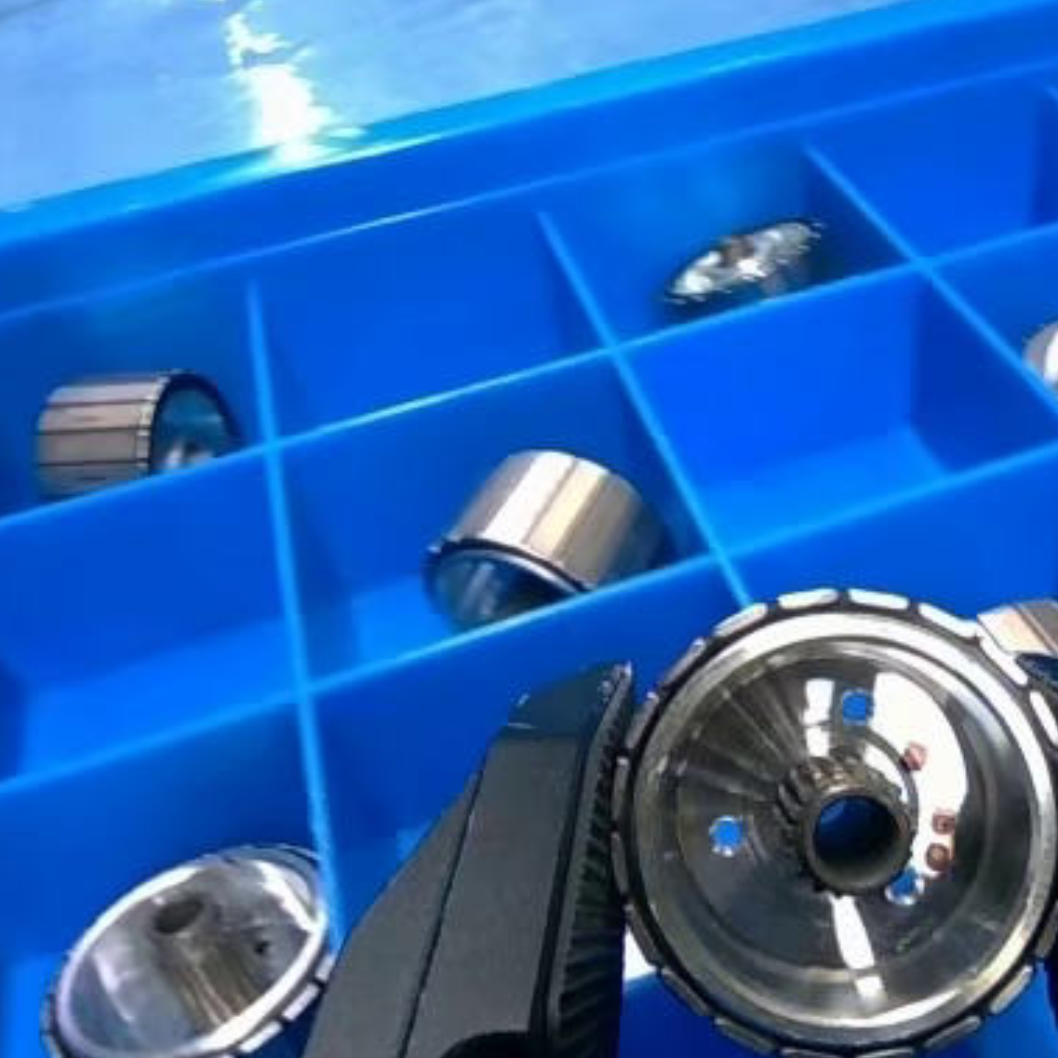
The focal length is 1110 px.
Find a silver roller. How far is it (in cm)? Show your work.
Location: (556, 526)
Edge pixels: (427, 564), (636, 494)
Size in the image = sqrt((636 - 427)**2 + (564 - 494)**2) = 220 px
True size ~ 3.2 cm
Distance = focal length * true size / size in the image = 1110 * 3.2 / 220 = 16.1 cm
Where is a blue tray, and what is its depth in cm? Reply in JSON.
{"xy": [104, 688], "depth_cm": 17.6}
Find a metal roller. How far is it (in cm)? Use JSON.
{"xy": [850, 791], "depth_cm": 8.1}
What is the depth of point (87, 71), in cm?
37.2
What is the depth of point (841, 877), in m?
0.081
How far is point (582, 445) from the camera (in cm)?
18.2
